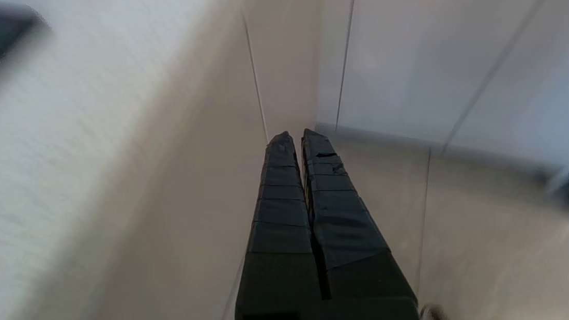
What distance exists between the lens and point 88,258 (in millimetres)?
168

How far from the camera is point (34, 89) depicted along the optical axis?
178mm

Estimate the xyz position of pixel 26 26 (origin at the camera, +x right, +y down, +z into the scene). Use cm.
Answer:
(-16.2, -8.4, 20.3)

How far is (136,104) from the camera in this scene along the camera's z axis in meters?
0.185

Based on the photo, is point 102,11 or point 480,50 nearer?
point 102,11

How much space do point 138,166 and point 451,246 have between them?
926 mm

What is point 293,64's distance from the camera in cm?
58.3

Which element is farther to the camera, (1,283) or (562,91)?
(562,91)

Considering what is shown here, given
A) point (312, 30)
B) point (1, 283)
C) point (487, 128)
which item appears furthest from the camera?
point (487, 128)

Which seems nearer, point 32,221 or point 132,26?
point 32,221

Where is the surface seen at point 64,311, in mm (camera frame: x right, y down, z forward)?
(-107, 74, 158)

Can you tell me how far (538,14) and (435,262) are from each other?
60.9 cm

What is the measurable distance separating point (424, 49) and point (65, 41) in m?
0.712

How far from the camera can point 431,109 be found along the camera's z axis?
0.892m

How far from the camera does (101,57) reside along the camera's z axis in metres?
0.192

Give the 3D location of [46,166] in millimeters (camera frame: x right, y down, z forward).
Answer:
(-114, 3, 156)

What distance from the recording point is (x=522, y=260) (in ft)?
2.930

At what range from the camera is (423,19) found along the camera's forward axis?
2.220 feet

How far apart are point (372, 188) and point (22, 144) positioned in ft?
3.026

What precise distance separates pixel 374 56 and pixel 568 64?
36.8 centimetres

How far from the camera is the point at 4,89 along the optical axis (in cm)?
17.8

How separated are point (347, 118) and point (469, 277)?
0.536 m

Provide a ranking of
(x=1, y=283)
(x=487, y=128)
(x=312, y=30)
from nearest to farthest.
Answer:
(x=1, y=283)
(x=312, y=30)
(x=487, y=128)
